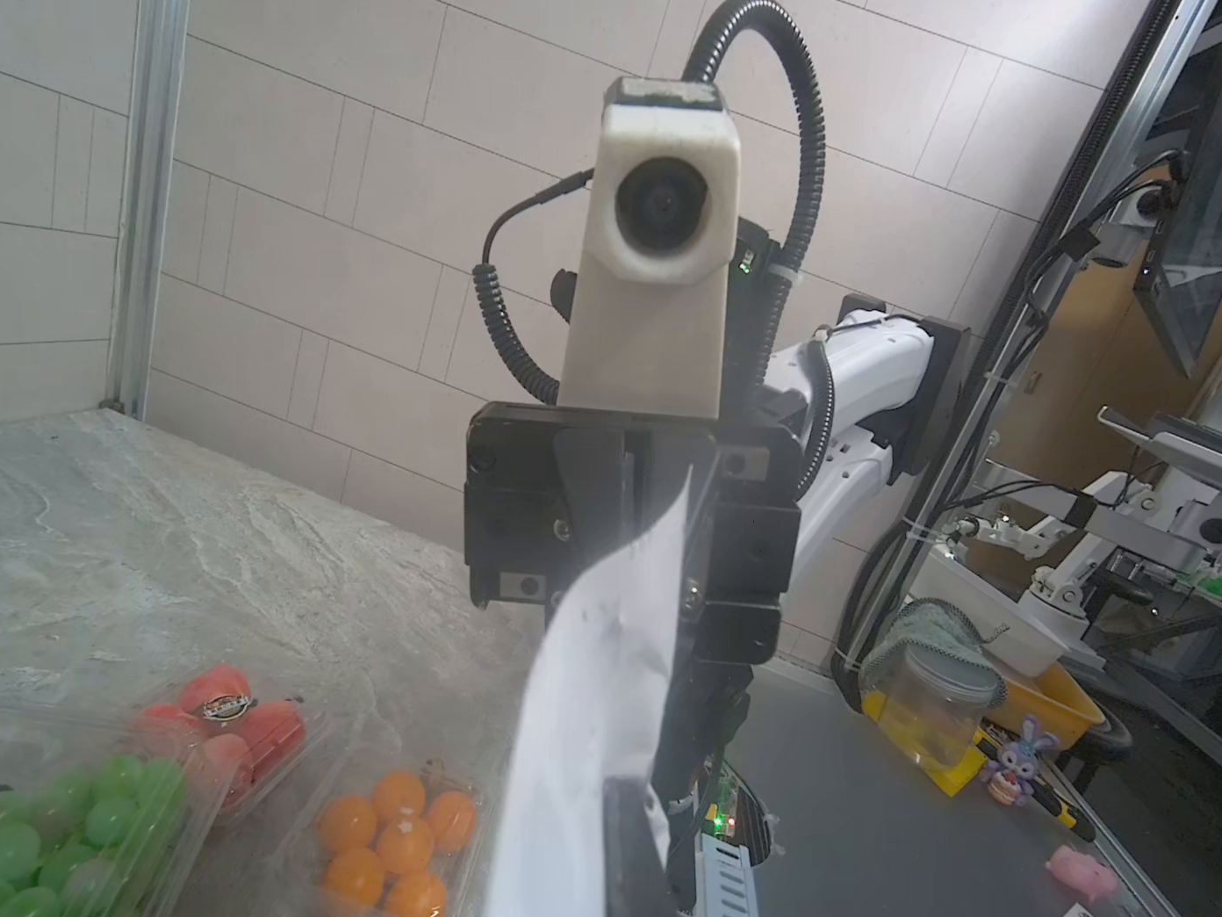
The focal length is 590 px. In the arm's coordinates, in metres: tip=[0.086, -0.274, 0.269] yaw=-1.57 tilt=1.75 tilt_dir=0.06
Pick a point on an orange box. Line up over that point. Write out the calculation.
Orange box: at (390, 847)
Spot straight below the gripper: below the image
Gap right in the image ~ -0.053 m
Gap up in the image ~ 0.182 m
Image right, in the arm's axes = (cos(yaw), sin(yaw)) = (cos(-1.57), sin(-1.57)) = (0.001, -1.000)
Image up, in the arm's axes = (-sin(yaw), cos(yaw)) = (1.000, 0.001)
Move = gap right * image right + gap up * image up = -0.053 * (0.001, -1.000) + 0.182 * (1.000, 0.001) = (0.182, 0.053) m
Goal = tip + move = (0.086, -0.274) + (0.182, 0.053) = (0.268, -0.221) m
Distance to move = sqrt(0.182**2 + 0.053**2) = 0.190 m
Lined up already (within 0.02 m)? 0.190 >= 0.02, so no
